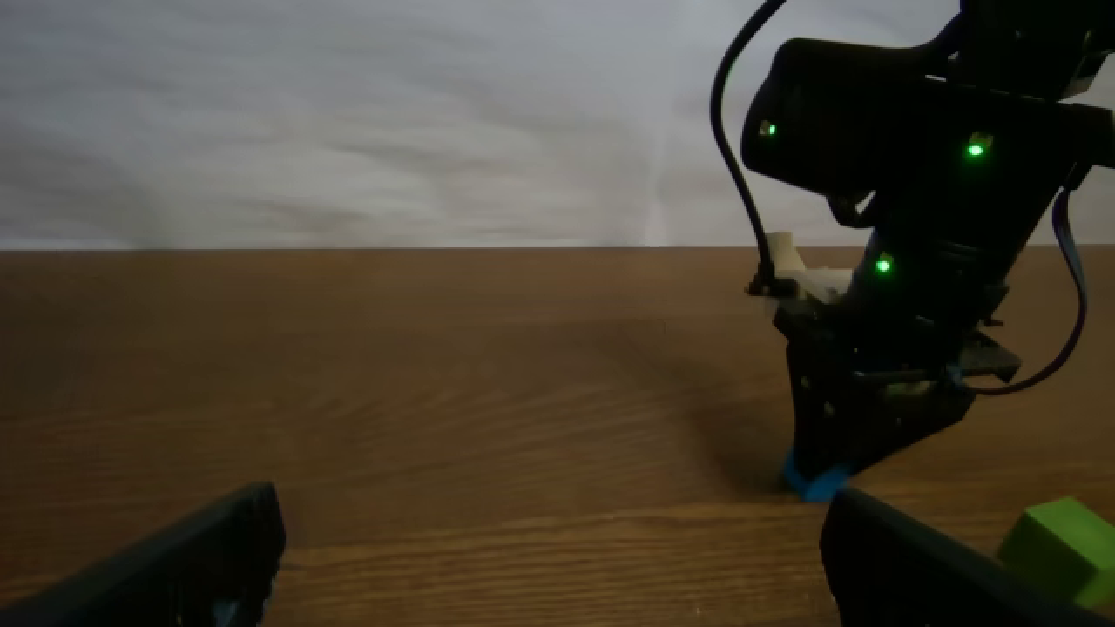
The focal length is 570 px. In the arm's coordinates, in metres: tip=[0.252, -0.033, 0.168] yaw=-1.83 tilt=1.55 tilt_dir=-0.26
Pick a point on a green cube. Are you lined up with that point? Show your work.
Green cube: pixel (1058, 546)
Going straight down, the gripper lands: below the image
Error right in the image ≈ 0.199 m
Error up in the image ≈ 0.093 m
Image right, in the arm's axes = (cos(yaw), sin(yaw)) = (cos(-1.83), sin(-1.83)) = (-0.256, -0.967)
Image up, in the arm's axes = (-sin(yaw), cos(yaw)) = (0.967, -0.256)
Move = error right × image right + error up × image up = 0.199 × (-0.256, -0.967) + 0.093 × (0.967, -0.256) = (0.039, -0.216) m
Target = tip + move = (0.252, -0.033) + (0.039, -0.216) = (0.291, -0.249) m
Distance to move = √(0.039² + (-0.216)²) = 0.219 m
Lined up (within 0.02 m)? 0.219 ≥ 0.02, so no
